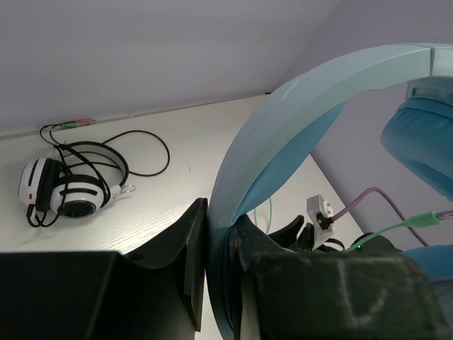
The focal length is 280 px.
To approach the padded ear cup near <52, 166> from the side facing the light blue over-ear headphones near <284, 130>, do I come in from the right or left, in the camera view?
Right
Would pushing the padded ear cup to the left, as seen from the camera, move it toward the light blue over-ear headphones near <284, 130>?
No
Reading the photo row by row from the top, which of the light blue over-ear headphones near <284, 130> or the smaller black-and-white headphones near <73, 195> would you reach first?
The light blue over-ear headphones
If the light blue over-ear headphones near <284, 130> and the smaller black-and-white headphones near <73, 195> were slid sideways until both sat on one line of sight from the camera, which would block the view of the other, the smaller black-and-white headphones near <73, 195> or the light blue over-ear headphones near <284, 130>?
The light blue over-ear headphones
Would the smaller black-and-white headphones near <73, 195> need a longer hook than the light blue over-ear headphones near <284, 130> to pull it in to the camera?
Yes
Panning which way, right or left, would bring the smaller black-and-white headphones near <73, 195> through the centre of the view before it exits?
Left
